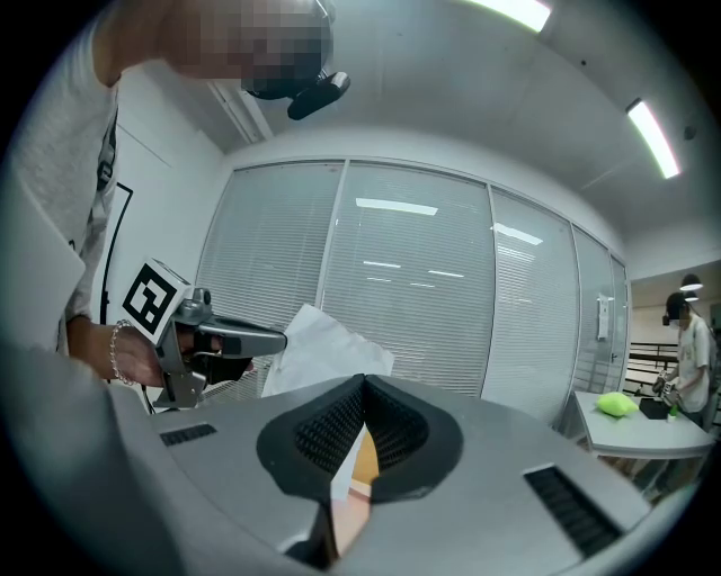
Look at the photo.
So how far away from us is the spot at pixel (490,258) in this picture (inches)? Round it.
about 36 in

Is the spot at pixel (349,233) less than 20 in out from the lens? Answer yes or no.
no

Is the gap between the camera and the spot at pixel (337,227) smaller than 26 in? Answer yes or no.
no

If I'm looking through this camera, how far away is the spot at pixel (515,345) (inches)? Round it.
about 32 in

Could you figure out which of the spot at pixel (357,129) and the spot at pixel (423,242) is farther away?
the spot at pixel (357,129)

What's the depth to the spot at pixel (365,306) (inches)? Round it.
about 37 in

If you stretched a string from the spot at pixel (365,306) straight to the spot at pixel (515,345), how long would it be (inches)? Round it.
about 38 in

